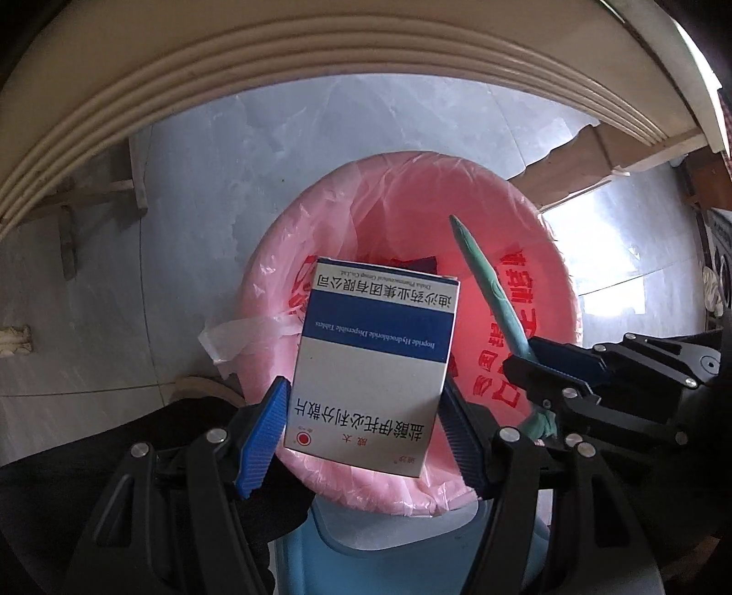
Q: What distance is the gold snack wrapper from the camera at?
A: I can't spot any gold snack wrapper.
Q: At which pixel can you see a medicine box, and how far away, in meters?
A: x=373, y=361, 0.105 m
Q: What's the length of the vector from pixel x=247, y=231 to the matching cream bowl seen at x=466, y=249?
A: This photo doesn't show any matching cream bowl.
